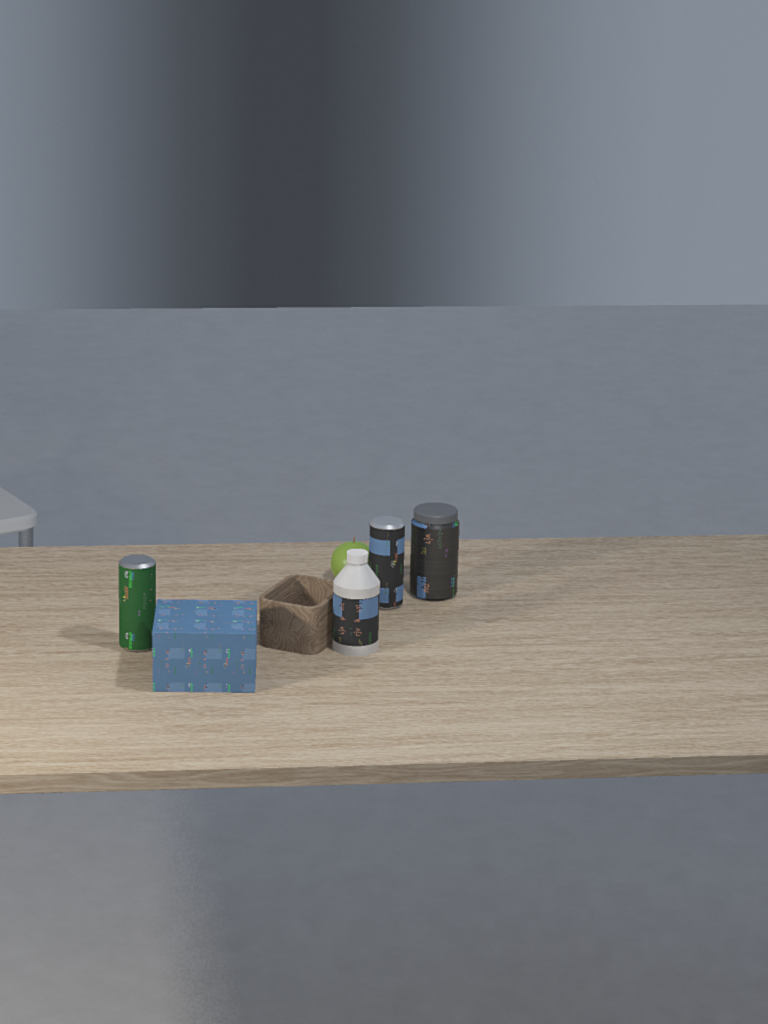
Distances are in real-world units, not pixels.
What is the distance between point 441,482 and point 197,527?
702 mm

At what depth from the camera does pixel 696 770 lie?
144.96 inches

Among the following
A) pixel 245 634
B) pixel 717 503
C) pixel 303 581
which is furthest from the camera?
pixel 717 503

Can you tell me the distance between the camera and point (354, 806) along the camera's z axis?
510.8cm

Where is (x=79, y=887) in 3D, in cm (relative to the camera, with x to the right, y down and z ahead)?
(-52.4, 64.6, 476.9)

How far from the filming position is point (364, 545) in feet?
13.938

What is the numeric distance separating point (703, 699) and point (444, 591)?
50.7cm

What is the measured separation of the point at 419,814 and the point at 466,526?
5.367ft

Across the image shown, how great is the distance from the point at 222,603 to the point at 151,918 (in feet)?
3.095

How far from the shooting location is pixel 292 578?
408.2 centimetres

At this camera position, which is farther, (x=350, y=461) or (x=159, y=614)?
(x=350, y=461)

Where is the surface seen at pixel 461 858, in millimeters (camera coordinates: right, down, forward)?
(137, 614, 4912)

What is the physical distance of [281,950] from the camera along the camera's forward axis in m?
4.568

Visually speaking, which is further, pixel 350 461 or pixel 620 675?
pixel 350 461

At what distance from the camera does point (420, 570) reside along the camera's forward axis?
13.735 ft

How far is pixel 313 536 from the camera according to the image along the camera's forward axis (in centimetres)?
653.2

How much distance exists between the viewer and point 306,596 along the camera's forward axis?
409.0 centimetres

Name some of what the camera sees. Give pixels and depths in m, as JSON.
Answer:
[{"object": "bottle", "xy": [356, 607], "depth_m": 3.958}, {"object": "can", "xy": [388, 559], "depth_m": 4.131}]
